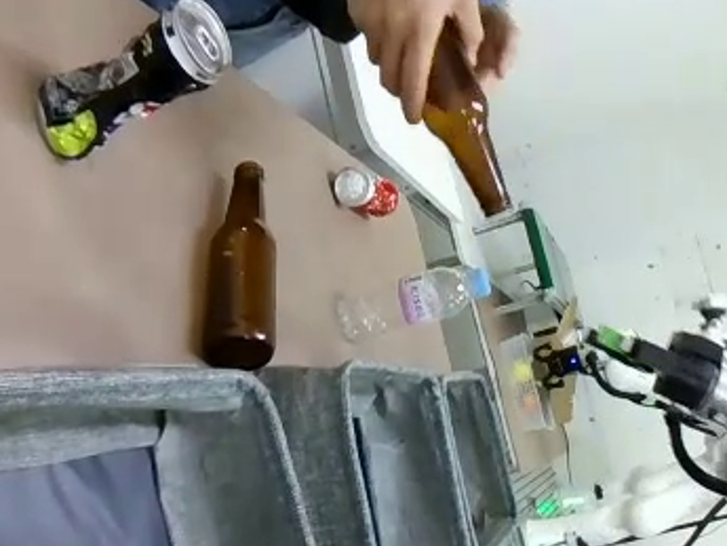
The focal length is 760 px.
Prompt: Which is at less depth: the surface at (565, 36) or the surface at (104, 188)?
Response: The surface at (104, 188)

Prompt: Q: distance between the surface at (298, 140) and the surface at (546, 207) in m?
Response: 2.93 m

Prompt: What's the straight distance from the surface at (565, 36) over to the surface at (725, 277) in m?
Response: 1.36 m

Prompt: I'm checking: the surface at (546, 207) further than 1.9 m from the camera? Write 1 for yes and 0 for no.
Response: 1

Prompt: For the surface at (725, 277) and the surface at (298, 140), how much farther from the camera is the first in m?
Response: 2.41 m

